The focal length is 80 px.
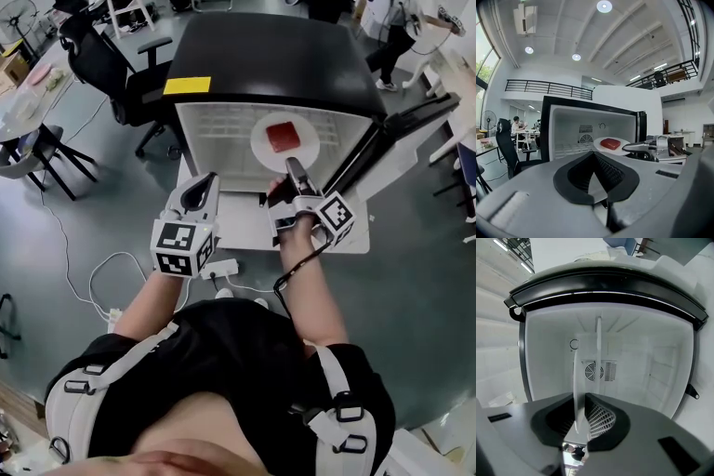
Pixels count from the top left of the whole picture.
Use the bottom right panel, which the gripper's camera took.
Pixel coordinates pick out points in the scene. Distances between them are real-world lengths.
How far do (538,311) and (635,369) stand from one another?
0.434 metres

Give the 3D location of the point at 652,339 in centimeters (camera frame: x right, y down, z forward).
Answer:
(27.4, -7.8, 32.8)

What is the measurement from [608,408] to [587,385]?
301 millimetres

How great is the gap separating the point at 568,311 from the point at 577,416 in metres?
0.177

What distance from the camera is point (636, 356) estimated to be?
1.186 feet

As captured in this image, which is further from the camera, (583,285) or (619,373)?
(619,373)

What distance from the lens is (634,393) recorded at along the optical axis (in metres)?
0.382

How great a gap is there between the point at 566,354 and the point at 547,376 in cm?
14.3

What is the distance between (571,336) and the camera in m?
0.321

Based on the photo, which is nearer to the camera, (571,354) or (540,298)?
(540,298)

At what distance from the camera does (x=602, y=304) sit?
123mm

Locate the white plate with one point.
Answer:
(576, 379)

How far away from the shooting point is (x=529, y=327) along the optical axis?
0.133 meters

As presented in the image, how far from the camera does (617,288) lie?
0.094 metres

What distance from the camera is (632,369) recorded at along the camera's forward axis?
367mm

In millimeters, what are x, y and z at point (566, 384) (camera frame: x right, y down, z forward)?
(-140, 140, 351)

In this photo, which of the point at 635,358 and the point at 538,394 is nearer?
the point at 538,394

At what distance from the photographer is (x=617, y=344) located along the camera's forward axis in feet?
1.159
